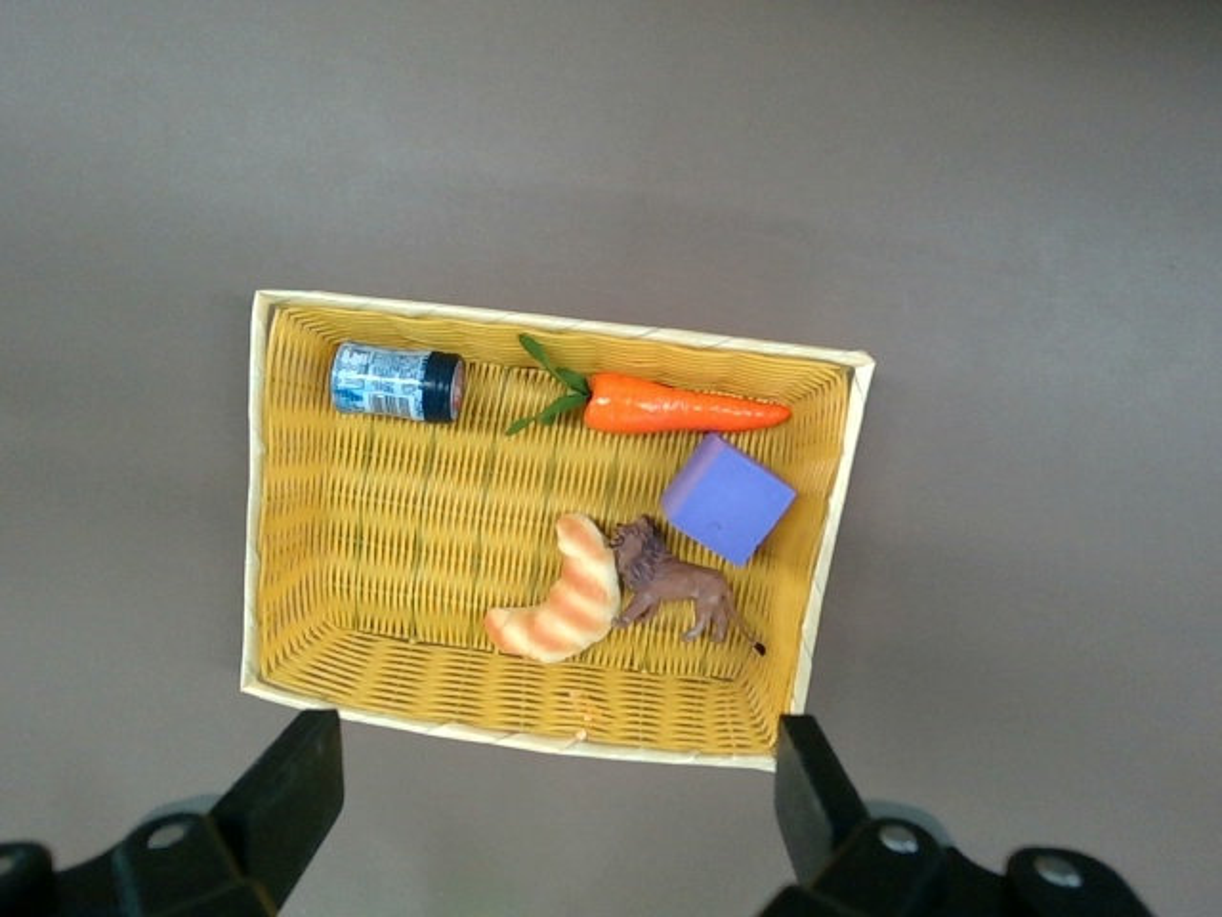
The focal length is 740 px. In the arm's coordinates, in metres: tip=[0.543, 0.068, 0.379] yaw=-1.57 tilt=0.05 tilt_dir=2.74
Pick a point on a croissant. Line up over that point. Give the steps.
Croissant: pixel (548, 631)
Going straight down, the gripper lands at: (606, 457)
Gap right in the image ≈ -0.042 m
Gap up in the image ≈ -0.119 m
Image right, in the arm's axes = (cos(yaw), sin(yaw)) = (cos(-1.57), sin(-1.57)) = (0.001, -1.000)
Image up, in the arm's axes = (-sin(yaw), cos(yaw)) = (1.000, 0.001)
Move = gap right × image right + gap up × image up = -0.042 × (0.001, -1.000) + (-0.119) × (1.000, 0.001) = (-0.119, 0.042) m
New position = tip + move = (0.543, 0.068) + (-0.119, 0.042) = (0.424, 0.110) m
Length of the move = √((-0.119)² + 0.042²) = 0.126 m
Lined up already (within 0.02 m)? 0.126 ≥ 0.02, so no
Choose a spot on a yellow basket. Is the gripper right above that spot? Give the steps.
Yellow basket: pixel (392, 526)
Going straight down, the gripper lands at: (606, 457)
Gap right in the image ≈ -0.159 m
Gap up in the image ≈ -0.050 m
Image right, in the arm's axes = (cos(yaw), sin(yaw)) = (cos(-1.57), sin(-1.57)) = (0.001, -1.000)
Image up, in the arm's axes = (-sin(yaw), cos(yaw)) = (1.000, 0.001)
Move = gap right × image right + gap up × image up = -0.159 × (0.001, -1.000) + (-0.050) × (1.000, 0.001) = (-0.050, 0.159) m
New position = tip + move = (0.543, 0.068) + (-0.050, 0.159) = (0.493, 0.227) m
Length of the move = √((-0.050)² + 0.159²) = 0.167 m
Lined up (within 0.02 m)? 0.167 ≥ 0.02, so no
